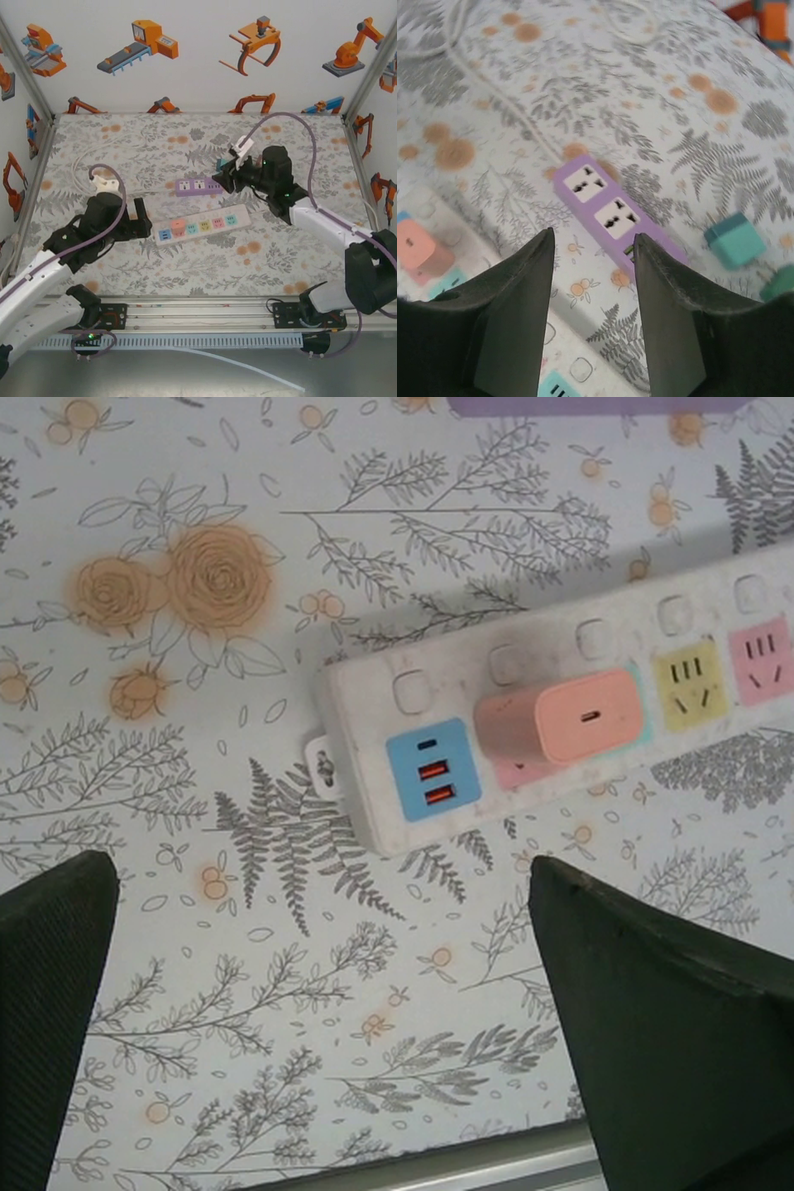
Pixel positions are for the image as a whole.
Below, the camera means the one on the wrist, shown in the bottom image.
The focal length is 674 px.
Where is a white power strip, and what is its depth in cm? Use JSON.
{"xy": [364, 737], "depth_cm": 25.5}
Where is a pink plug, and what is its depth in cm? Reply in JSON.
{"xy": [561, 722], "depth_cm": 22.8}
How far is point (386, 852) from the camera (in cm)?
26.0
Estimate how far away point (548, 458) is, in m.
0.30
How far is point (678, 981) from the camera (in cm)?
8.6
